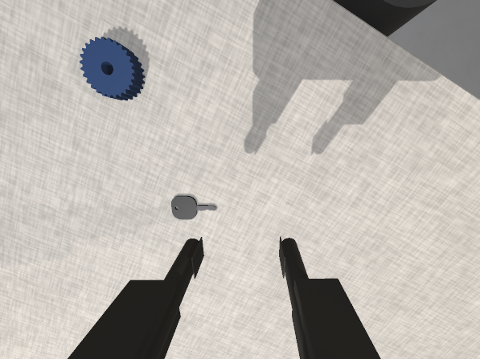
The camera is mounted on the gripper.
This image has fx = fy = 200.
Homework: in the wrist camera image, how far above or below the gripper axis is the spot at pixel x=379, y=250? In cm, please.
6.0 cm down
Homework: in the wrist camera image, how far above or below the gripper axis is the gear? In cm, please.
12.5 cm up
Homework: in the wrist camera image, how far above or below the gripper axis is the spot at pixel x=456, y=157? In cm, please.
4.9 cm up
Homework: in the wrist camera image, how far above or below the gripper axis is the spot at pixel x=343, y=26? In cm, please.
16.0 cm up
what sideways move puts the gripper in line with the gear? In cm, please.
11.8 cm to the left
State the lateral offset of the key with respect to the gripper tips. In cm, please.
6.4 cm to the left
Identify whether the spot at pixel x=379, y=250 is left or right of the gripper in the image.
right
